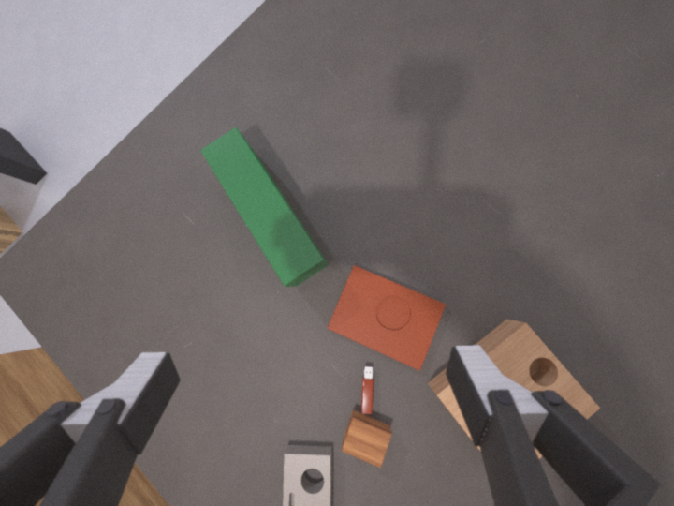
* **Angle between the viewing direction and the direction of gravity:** 8 degrees
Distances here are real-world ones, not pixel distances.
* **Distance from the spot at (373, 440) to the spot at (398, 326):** 12 centimetres
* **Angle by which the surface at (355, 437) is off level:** 0 degrees
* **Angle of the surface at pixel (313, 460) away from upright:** 89 degrees
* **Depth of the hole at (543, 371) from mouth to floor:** 3 centimetres
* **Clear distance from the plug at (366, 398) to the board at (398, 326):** 2 centimetres
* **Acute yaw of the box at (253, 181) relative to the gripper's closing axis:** 58 degrees
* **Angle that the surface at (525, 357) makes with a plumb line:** 90 degrees
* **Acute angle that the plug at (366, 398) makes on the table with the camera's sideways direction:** 87 degrees
